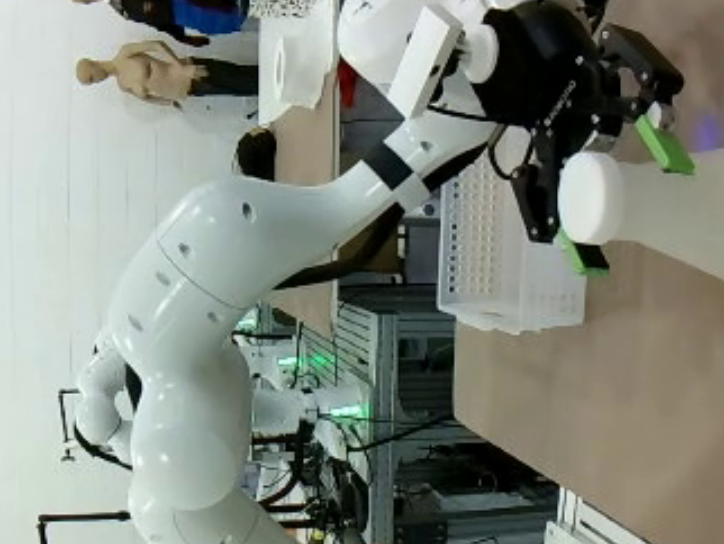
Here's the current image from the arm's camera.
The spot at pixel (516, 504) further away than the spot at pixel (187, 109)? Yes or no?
no
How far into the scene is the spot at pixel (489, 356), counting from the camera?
0.977 metres
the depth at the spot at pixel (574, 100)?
0.499 metres
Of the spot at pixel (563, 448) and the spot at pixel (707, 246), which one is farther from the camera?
the spot at pixel (563, 448)
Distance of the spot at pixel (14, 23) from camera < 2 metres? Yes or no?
no
